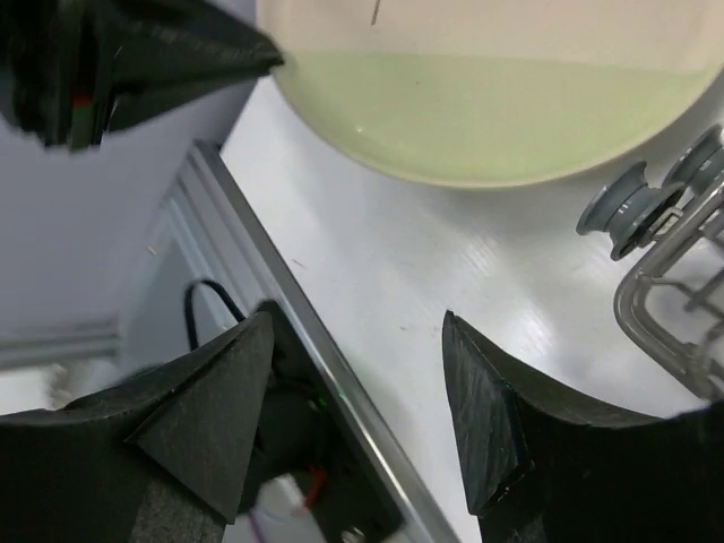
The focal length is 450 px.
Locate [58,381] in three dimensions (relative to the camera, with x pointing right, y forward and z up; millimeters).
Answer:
(-470, 660, -169)

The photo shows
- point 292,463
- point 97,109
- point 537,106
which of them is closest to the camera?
point 97,109

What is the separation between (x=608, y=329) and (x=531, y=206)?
2.88 inches

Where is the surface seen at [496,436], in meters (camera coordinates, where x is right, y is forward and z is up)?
(0.023, 0.082, -0.031)

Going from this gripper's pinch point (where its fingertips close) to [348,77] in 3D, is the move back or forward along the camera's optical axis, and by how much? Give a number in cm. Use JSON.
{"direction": "forward", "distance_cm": 4.7}

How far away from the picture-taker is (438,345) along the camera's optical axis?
10.72 inches

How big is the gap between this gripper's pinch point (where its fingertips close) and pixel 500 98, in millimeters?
109

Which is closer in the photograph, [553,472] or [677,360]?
[553,472]

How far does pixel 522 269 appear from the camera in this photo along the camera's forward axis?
24.0 cm

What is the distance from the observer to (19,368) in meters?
0.494

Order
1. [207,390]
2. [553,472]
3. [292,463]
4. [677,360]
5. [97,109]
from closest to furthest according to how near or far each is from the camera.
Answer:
1. [553,472]
2. [207,390]
3. [677,360]
4. [97,109]
5. [292,463]

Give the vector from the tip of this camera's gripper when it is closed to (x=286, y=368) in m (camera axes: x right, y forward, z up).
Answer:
(-0.060, 0.197, -0.058)

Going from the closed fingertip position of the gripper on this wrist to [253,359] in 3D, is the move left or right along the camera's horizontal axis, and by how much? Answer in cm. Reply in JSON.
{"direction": "left", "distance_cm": 2.8}

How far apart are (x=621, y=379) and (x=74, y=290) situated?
545mm

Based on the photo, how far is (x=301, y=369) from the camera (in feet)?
1.104

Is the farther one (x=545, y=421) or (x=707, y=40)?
(x=707, y=40)

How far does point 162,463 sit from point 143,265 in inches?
19.73

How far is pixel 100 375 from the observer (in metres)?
0.607

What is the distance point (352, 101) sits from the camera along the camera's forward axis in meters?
0.194

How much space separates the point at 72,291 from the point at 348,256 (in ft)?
1.231

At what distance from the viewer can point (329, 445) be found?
0.317 m

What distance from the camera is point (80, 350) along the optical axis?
21.16 inches

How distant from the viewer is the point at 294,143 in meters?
0.358

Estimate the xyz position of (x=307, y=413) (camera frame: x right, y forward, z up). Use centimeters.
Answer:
(-4.5, 31.2, -10.1)

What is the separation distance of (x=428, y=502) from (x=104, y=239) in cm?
42.1

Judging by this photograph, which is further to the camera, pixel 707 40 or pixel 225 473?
pixel 707 40

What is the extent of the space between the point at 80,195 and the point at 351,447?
0.350m
